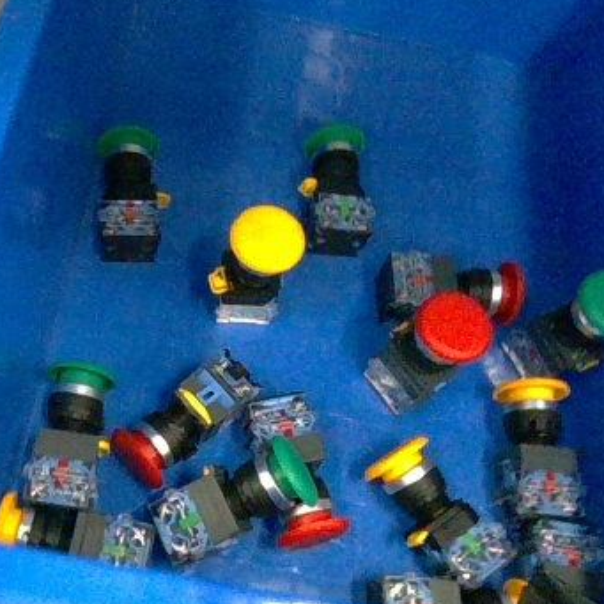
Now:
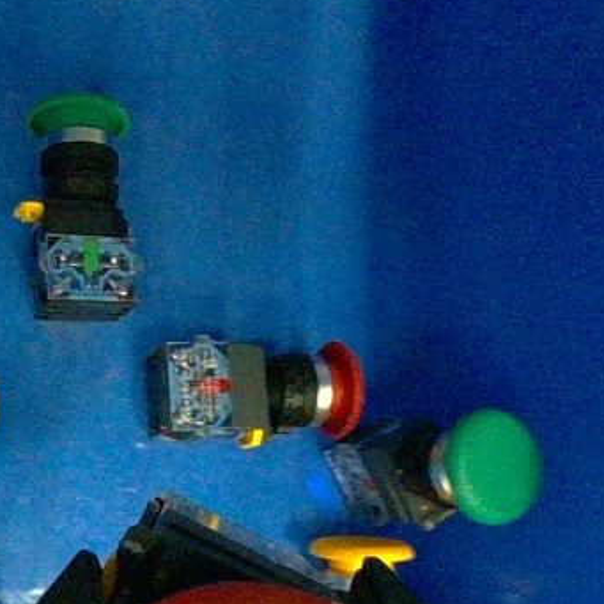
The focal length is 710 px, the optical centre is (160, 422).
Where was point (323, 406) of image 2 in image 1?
[496, 299]
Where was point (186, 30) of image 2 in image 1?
[397, 103]
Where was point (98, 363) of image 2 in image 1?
[345, 278]
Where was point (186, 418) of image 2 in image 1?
[405, 296]
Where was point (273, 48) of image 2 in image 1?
[455, 110]
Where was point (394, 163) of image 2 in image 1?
[545, 168]
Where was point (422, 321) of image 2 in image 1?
[570, 254]
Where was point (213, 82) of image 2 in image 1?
[415, 130]
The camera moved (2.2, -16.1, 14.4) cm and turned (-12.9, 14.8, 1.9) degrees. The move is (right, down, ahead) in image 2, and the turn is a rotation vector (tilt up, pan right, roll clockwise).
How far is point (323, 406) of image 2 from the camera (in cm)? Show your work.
Match in image 1: (496, 299)
Lens distortion: small
Without the rotation = (496, 299) rotated by (12.9, -14.8, -1.9) degrees = (299, 134)
Shift in y = 134 - 406 = -272 px
Pixels from centre = 134 - 422 = -288 px
Depth = (focal length * move down - pixels from centre * move ahead) / shift = (710 * (-16.1) - (-288) * 14.4) / (-272) = (-11431 - (-4147.2)) / (-272) = -7283.8 / (-272) = 26.8 cm
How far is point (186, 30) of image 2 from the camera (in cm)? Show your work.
Match in image 1: (397, 103)
Lens distortion: small
Without the rotation = (397, 103) rotated by (12.9, -14.8, -1.9) degrees = (209, -96)
Shift in y = -96 - 30 = -126 px
Pixels from centre = -96 - 422 = -518 px
Depth = (focal length * move down - pixels from centre * move ahead) / shift = (710 * (-16.1) - (-518) * 14.4) / (-126) = (-11431 - (-7459.2)) / (-126) = -3971.8 / (-126) = 31.5 cm
